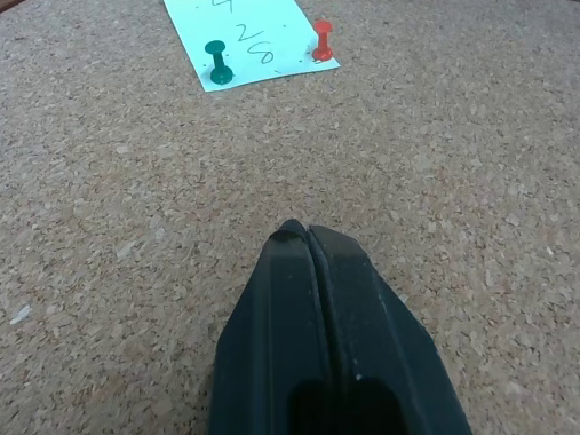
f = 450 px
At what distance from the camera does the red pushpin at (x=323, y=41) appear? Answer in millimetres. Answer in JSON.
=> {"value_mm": 158}
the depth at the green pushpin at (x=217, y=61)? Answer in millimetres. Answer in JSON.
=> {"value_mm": 148}
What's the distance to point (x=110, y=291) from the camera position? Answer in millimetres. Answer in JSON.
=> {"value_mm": 97}
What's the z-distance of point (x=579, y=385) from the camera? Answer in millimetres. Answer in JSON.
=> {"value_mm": 93}
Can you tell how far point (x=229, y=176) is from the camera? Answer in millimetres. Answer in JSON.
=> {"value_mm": 122}
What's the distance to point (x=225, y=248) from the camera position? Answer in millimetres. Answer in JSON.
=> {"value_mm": 107}
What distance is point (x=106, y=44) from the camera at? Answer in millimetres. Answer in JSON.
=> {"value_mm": 162}
